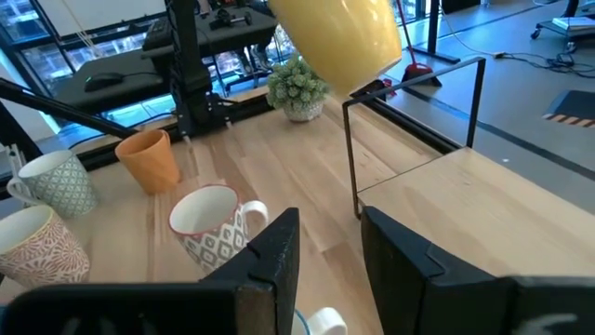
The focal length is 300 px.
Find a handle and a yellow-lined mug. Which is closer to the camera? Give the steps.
Handle: pixel (28, 199), depth ≈ 52.0 cm
Yellow-lined mug: pixel (341, 32), depth ≈ 22.0 cm
Compare the depths: 22.0 < 52.0
Closer: yellow-lined mug
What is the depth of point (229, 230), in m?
0.34
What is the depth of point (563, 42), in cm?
283.7
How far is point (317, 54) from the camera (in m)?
0.23
